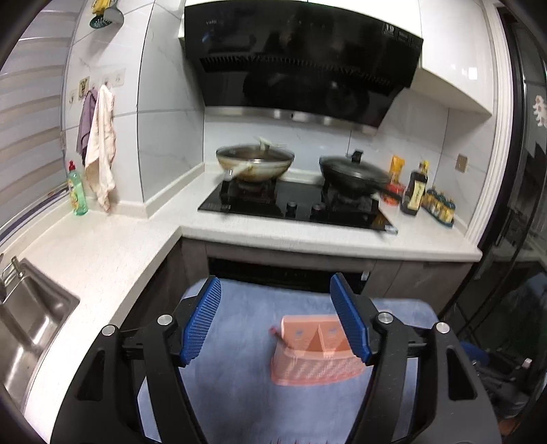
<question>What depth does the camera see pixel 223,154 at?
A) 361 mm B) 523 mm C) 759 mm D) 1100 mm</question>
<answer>C)</answer>
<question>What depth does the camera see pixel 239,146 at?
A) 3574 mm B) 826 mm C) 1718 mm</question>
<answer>B)</answer>
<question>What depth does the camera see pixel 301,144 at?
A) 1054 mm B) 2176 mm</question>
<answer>A)</answer>
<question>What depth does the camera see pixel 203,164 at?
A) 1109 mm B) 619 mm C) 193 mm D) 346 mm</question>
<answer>A)</answer>
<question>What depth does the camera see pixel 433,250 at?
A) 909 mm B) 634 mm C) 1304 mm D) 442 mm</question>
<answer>B)</answer>
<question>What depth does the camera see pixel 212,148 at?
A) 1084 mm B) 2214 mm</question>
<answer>A)</answer>
